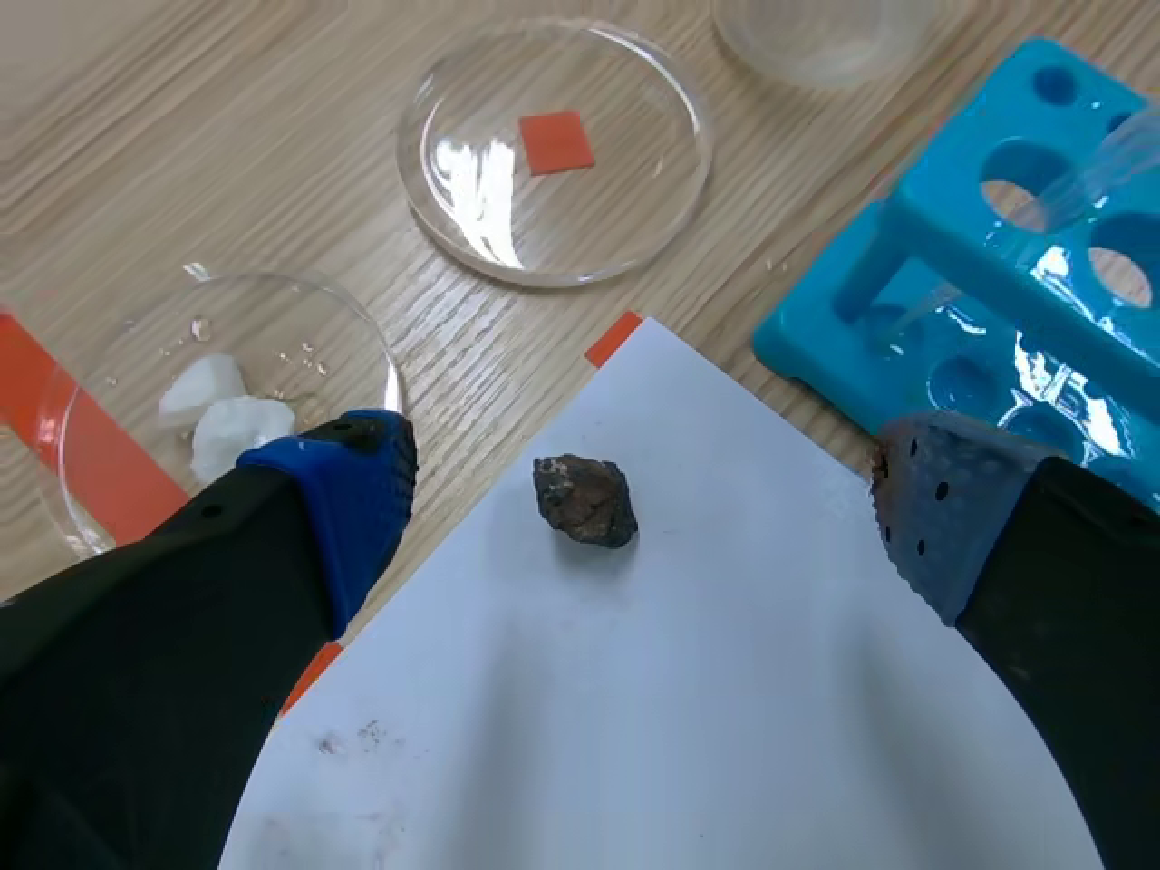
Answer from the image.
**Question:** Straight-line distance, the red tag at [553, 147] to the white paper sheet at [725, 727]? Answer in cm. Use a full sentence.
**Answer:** Between the red tag at [553, 147] and the white paper sheet at [725, 727], the distance is 17 cm.

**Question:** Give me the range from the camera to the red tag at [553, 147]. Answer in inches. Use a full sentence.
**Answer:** The camera is separated from the red tag at [553, 147] by 8 in.

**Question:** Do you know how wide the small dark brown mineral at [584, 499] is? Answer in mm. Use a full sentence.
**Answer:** The small dark brown mineral at [584, 499] measures 21 mm across.

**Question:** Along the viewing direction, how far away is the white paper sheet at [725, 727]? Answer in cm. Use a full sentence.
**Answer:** The white paper sheet at [725, 727] appears at a camera distance of 17 cm.

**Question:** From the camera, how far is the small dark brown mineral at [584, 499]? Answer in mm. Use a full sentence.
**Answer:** In camera coordinates, the small dark brown mineral at [584, 499] has a depth of 161 mm.

